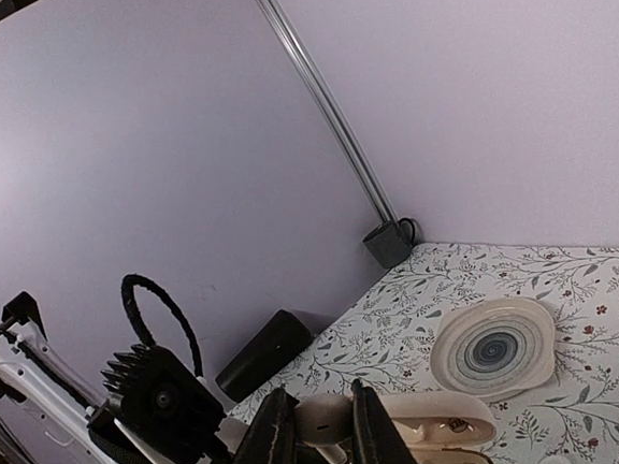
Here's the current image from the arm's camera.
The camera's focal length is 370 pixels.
Which vertical way does the arm shift, in its camera's picture, to aim straight at the open case at (438, 424)?
Down
Is the swirl-patterned plate at (494, 351) beyond where the jaws end up after a 20 cm advance along their pointing direction?
Yes
State the lateral offset of the open case at (438, 424) with respect to the gripper tips. A rough figure will do.
Right 4 cm
Estimate how far the swirl-patterned plate at (494, 351) sits to the left or right of the gripper tips. A rough figure will do.
Right 24 cm
